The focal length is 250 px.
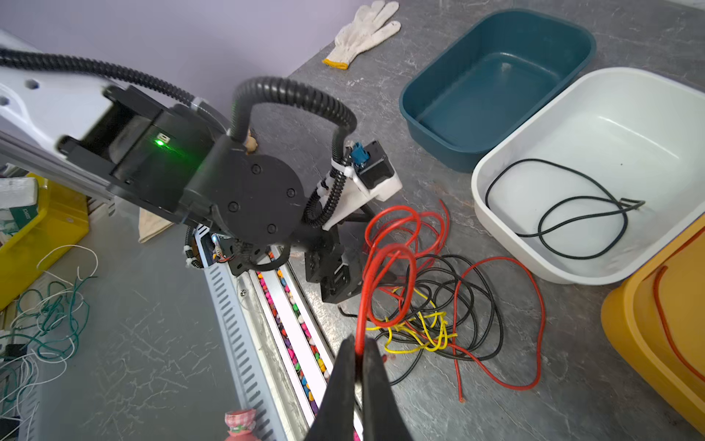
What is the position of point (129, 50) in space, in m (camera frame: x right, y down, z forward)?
(-0.424, -0.281, 0.460)

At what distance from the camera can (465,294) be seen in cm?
30.3

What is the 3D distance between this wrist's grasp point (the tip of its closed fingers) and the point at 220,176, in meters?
0.125

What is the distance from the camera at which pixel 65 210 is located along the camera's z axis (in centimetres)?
52.8

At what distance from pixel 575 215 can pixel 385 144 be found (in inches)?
10.82

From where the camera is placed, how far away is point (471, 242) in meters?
0.324

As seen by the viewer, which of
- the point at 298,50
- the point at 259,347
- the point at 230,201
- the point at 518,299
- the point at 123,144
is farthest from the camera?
the point at 298,50

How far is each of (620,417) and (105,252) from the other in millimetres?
821

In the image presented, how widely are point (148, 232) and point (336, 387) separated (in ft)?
1.910

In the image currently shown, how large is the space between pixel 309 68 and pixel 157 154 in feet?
1.554

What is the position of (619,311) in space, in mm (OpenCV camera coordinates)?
(228, 81, 213)

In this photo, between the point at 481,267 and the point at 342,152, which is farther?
the point at 481,267

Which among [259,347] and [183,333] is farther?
[183,333]

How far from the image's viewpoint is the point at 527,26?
0.377 m

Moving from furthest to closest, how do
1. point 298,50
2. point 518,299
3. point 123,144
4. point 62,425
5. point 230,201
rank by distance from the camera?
point 298,50
point 62,425
point 518,299
point 123,144
point 230,201

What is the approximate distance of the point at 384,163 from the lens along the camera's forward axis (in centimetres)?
22.7

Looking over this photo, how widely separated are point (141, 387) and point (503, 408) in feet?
1.617

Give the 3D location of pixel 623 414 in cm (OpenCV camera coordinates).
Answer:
(24.7, 17.6, 22.8)

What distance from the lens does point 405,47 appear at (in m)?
0.511

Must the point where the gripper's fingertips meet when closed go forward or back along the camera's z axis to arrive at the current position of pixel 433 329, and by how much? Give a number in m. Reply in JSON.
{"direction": "forward", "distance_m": 0.199}

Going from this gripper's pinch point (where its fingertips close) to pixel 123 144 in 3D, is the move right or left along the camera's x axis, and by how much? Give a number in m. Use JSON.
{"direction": "left", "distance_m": 0.172}

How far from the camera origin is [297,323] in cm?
35.0

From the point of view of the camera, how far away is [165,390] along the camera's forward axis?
360 millimetres

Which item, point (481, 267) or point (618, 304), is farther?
point (481, 267)

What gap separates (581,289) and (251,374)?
418 millimetres

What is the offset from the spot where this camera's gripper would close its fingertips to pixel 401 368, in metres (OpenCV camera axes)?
(0.054, 0.122, 0.197)

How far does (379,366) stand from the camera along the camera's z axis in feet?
0.240
